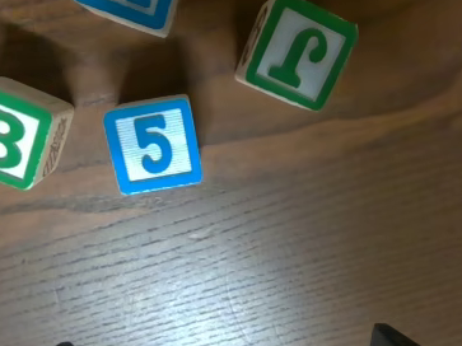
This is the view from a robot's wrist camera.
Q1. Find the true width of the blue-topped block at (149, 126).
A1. roughly 3.0 centimeters

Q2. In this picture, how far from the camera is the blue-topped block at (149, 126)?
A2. roughly 14.0 centimeters

